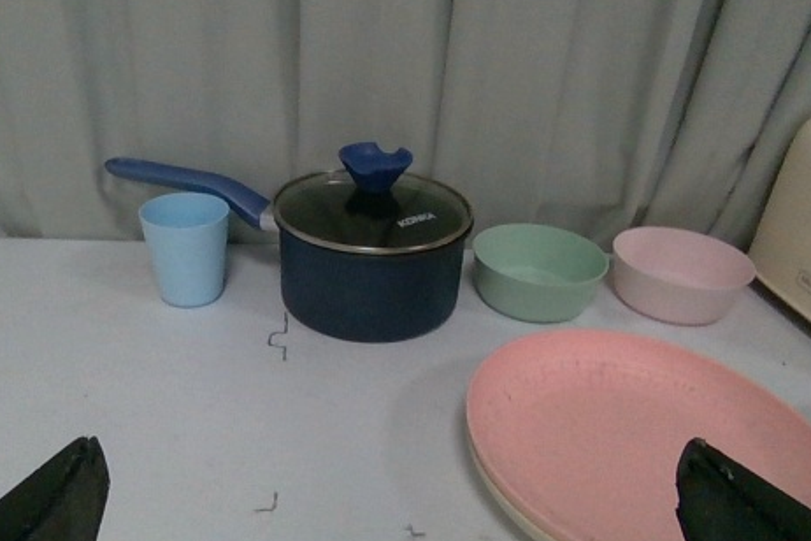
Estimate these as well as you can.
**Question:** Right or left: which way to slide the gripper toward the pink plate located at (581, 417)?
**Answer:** Looks like right.

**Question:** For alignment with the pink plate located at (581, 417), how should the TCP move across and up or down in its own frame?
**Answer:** It's 181 mm right and 252 mm down in the gripper's frame.

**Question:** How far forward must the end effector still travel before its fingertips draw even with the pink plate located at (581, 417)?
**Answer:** About 308 mm.

